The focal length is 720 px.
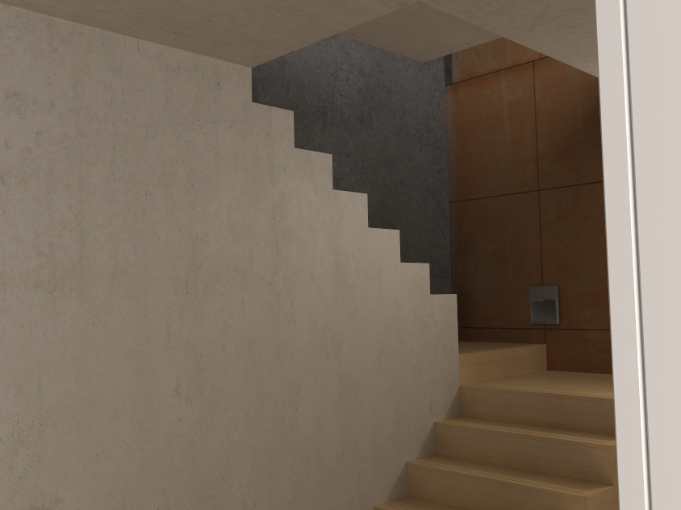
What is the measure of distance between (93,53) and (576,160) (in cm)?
327

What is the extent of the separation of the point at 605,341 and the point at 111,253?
325cm

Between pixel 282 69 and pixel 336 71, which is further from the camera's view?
pixel 336 71

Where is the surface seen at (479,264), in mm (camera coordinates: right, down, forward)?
(1045, 72, 5356)

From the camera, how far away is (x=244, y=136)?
3.24 metres

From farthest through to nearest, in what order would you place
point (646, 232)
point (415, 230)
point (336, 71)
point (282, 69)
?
point (415, 230) > point (336, 71) > point (282, 69) > point (646, 232)

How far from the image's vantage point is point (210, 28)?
2.81 meters

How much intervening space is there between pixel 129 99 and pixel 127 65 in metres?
0.14

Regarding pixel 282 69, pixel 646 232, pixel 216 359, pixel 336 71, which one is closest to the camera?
pixel 646 232

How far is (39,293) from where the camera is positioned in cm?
257

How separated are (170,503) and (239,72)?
187 cm

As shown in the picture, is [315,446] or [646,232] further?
[315,446]

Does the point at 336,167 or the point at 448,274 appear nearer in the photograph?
the point at 336,167

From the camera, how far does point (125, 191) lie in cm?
283

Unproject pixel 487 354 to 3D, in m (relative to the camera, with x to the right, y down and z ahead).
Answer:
(0.92, 0.62, 4.45)

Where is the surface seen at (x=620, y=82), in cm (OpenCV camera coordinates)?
(19, -12, 48)

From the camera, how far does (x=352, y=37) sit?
3754mm

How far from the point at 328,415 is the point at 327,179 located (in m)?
1.17

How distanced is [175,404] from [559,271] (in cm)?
296

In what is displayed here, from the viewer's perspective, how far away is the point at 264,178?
331 cm

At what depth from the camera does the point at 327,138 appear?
471cm

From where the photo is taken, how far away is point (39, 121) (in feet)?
8.56

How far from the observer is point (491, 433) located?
377 centimetres
